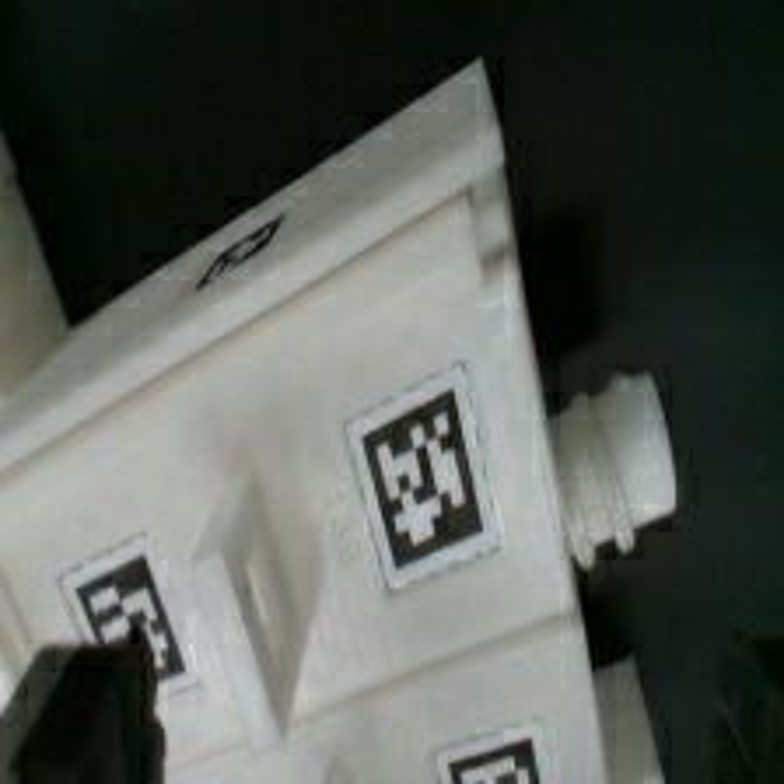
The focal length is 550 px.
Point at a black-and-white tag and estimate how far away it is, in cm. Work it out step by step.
Position in the image: (418, 456)
Edge pixels: (366, 493), (481, 464)
Size in the image = sqrt((481 - 366)**2 + (493 - 464)**2) = 119 px
Actual size ~ 2.4 cm
Depth = focal length * actual size / size in the image = 550 * 2.4 / 119 = 11.1 cm
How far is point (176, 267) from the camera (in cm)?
15.2
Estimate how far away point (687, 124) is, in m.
0.147
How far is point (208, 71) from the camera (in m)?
0.152
